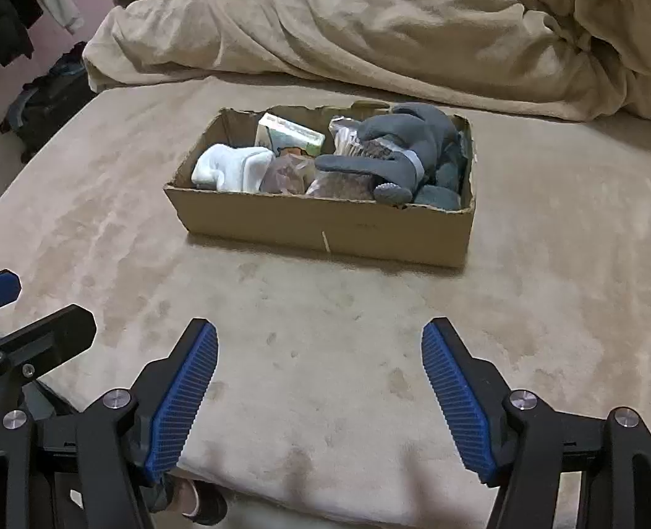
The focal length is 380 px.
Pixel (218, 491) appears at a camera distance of 63 centimetres.
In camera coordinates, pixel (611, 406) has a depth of 21 centimetres.
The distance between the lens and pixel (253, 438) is 25 centimetres.
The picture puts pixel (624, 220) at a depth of 29 centimetres.
